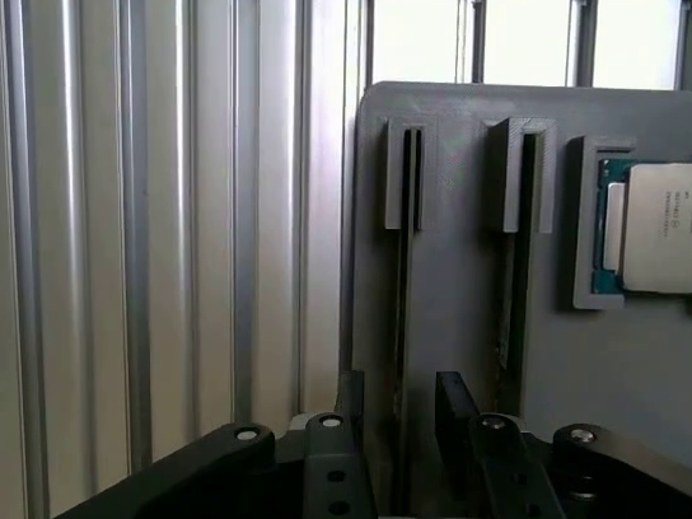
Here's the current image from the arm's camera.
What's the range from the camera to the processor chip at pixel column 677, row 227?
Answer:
It's 15.8 cm away.
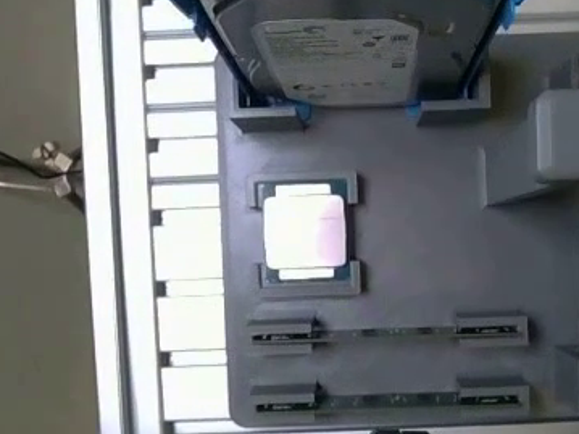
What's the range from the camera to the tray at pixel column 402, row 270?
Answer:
It's 33.9 cm away.
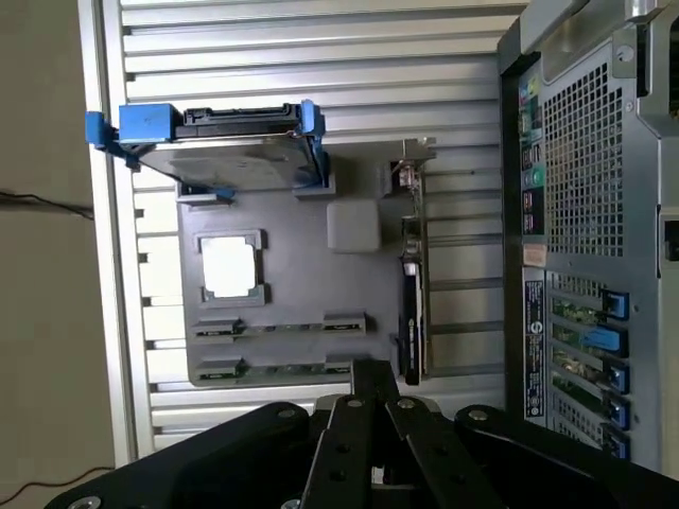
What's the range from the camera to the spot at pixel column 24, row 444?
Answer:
It's 131.9 cm away.
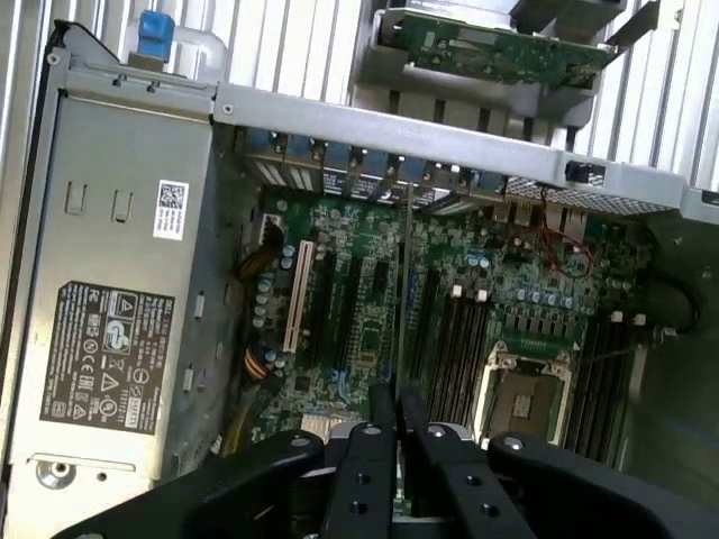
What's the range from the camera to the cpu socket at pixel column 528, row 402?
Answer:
It's 37.0 cm away.
